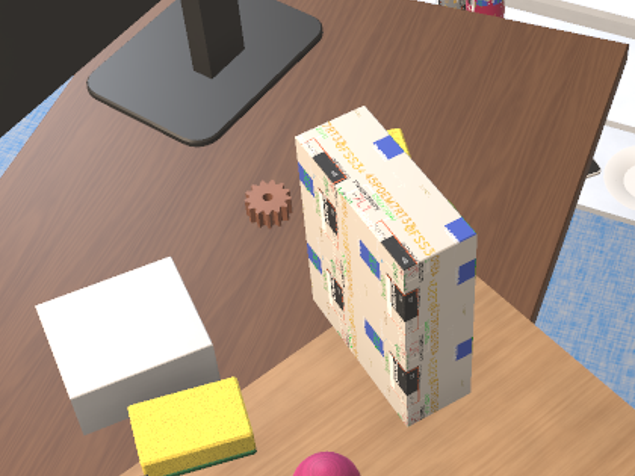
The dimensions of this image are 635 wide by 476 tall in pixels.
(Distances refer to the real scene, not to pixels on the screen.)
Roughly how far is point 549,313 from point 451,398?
1162 millimetres

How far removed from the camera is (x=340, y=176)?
1010 mm

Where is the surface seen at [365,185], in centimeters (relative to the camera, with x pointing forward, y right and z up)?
(100.3, 3.6, 4.0)

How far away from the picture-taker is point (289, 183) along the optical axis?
1.30 metres

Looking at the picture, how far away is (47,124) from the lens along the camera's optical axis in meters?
1.37

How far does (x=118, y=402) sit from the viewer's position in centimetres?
111.4

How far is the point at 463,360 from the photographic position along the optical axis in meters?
1.08

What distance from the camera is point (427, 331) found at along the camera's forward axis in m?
1.02

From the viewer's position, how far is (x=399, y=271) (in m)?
0.96

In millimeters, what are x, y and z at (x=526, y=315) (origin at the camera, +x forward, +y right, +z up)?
(1178, 185, -68)

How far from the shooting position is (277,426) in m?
1.12

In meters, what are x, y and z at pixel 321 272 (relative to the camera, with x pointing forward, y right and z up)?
(1.140, 0.003, -0.030)

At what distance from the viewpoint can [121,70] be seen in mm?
1402
